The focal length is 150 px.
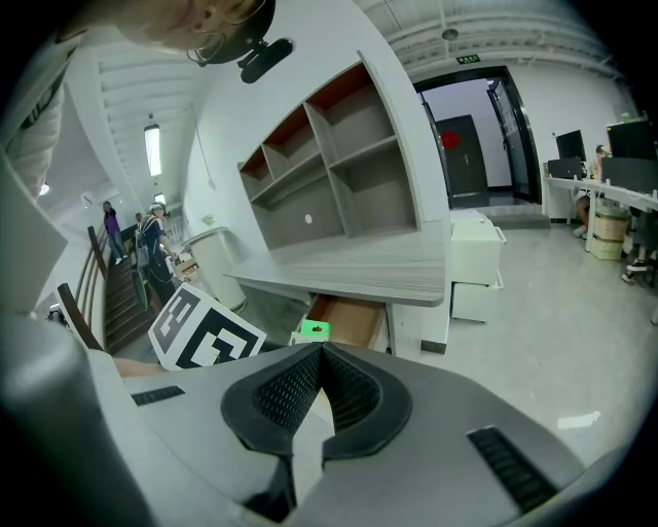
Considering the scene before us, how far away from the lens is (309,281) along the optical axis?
0.321 m

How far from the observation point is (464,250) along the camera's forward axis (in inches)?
24.82

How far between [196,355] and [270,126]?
3.301 ft

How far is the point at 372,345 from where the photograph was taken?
24.0 cm

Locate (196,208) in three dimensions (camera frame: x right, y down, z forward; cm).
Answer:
(-211.0, -90.8, 199.4)

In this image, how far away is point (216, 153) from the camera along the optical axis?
41.76 inches

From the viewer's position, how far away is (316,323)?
0.783 ft

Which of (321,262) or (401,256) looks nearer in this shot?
(401,256)

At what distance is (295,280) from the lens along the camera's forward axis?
1.160 feet

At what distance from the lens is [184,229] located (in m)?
3.136

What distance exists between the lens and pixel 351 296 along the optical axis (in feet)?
0.776

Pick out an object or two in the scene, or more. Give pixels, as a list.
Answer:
- white cabinet [472, 269]

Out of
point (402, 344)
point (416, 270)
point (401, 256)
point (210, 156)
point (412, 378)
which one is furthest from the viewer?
point (210, 156)

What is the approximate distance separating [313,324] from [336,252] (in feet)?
0.857

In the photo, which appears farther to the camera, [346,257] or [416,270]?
[346,257]

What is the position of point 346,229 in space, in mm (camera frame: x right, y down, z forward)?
(73, -130, 558)

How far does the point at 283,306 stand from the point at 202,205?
2019 millimetres

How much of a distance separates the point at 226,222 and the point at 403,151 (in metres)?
1.719
